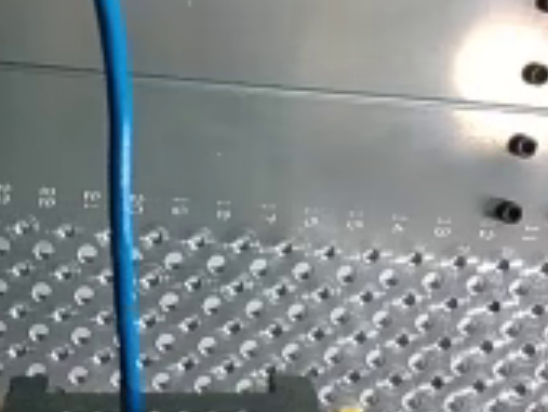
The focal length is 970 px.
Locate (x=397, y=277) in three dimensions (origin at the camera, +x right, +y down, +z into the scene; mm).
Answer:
(57, 33, 462)

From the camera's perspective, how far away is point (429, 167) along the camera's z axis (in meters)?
0.45

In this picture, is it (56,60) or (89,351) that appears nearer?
(56,60)

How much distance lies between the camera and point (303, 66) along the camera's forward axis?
0.43m

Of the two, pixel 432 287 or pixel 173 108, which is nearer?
pixel 173 108

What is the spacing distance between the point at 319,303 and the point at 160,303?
0.07 metres

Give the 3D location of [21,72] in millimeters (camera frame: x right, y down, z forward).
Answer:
(-109, -58, 419)

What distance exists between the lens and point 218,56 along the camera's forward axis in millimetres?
429

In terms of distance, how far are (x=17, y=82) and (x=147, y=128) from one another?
0.06 meters

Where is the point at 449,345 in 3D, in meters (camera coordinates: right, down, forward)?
(0.082, 0.066, 0.473)

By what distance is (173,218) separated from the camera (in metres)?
0.44

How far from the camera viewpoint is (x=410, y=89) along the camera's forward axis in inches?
17.46

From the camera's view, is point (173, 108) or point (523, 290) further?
point (523, 290)

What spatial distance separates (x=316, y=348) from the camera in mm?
464

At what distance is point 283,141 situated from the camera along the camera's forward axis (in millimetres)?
441

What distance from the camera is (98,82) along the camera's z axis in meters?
0.42

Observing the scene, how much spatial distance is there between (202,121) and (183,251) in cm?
5.9

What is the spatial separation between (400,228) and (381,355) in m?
0.06

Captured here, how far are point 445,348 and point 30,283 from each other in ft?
0.65

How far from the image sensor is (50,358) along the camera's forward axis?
44.7cm

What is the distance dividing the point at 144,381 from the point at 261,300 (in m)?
0.07
